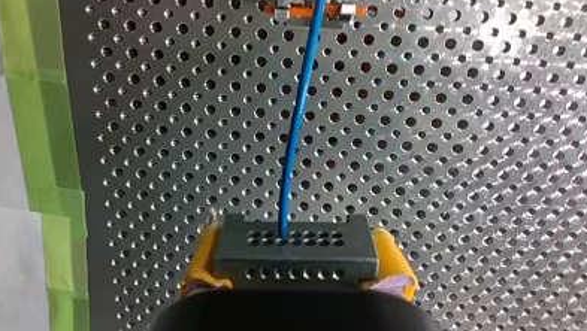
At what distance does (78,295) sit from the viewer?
430 mm

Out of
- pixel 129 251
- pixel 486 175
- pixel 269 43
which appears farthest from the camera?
pixel 129 251

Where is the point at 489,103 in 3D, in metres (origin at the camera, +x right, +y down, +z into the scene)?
(0.152, -0.048, 0.353)

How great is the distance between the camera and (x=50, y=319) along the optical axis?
17.40 inches

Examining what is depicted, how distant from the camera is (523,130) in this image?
35.7cm

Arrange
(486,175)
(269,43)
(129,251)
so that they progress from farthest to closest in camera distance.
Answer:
(129,251)
(486,175)
(269,43)

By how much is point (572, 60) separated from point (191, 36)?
28.4 cm

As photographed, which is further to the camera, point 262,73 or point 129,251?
point 129,251

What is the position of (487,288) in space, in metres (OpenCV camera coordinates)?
(0.177, 0.113, 0.411)

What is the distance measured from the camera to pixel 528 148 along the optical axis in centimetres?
36.1

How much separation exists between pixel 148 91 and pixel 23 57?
100 millimetres

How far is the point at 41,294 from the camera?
43.2cm

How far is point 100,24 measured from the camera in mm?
345

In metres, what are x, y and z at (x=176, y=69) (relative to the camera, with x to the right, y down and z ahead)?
(-0.091, -0.075, 0.353)

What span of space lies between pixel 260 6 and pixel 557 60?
0.22 m

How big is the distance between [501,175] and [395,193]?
87 mm

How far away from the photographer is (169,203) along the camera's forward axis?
392mm

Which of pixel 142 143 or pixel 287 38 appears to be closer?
pixel 287 38

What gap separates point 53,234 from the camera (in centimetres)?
40.8

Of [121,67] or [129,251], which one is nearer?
[121,67]

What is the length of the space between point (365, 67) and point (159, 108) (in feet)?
0.55

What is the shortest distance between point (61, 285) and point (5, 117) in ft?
0.54

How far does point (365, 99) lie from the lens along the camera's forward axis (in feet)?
1.16
